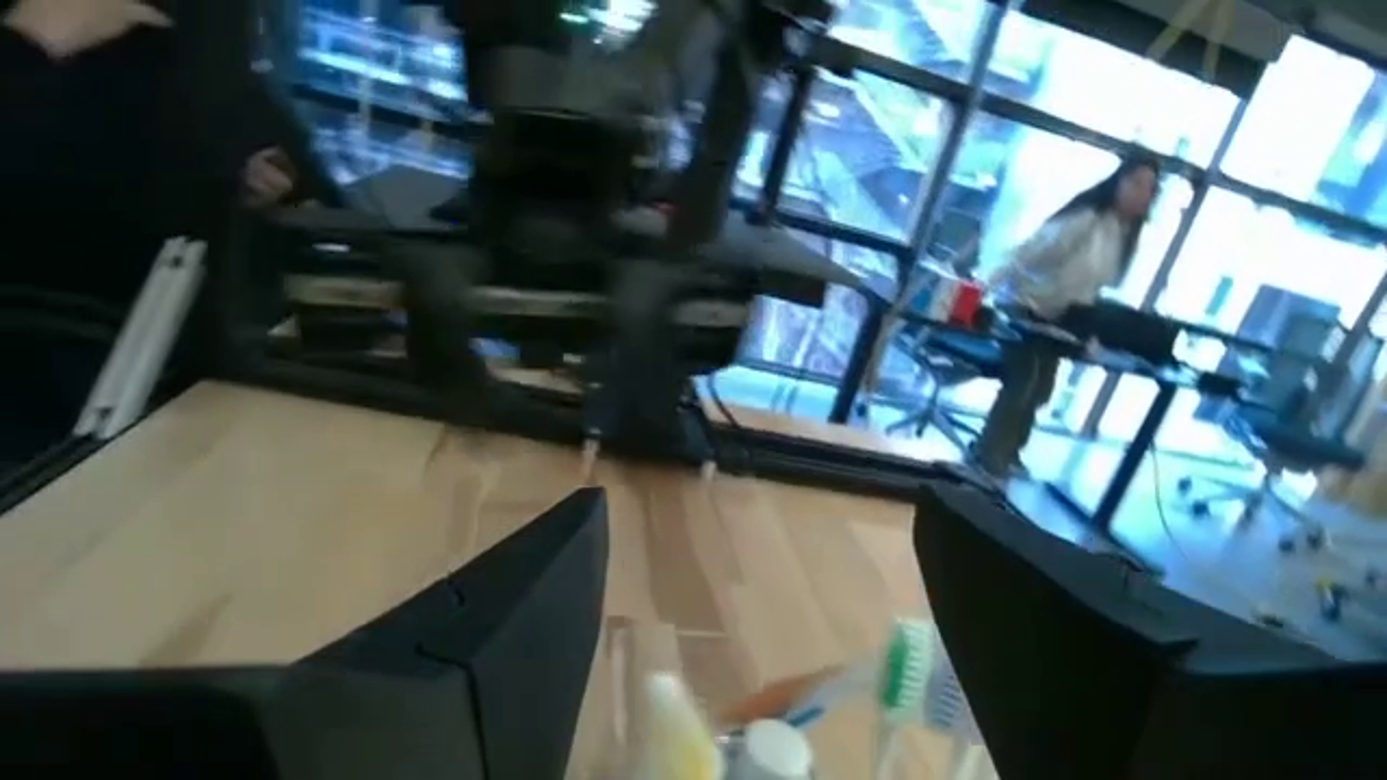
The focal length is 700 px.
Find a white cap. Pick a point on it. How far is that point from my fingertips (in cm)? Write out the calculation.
Where the fingertips would meet: at (776, 508), depth ≈ 10.9 cm
White cap: at (772, 744), depth ≈ 22.1 cm
Ahead = object depth − fingertip depth = 22.1 − 10.9 = 11.2 cm
Right of the fingertips ≈ 1.0 cm
Down from the fingertips ≈ 9.4 cm
Straight-line distance = √(ahead² + right² + down²) = √(11.2² + 1.0² + 9.4²) = 14.7 cm
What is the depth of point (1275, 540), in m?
3.469
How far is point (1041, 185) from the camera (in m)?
3.570
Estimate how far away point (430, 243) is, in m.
0.243
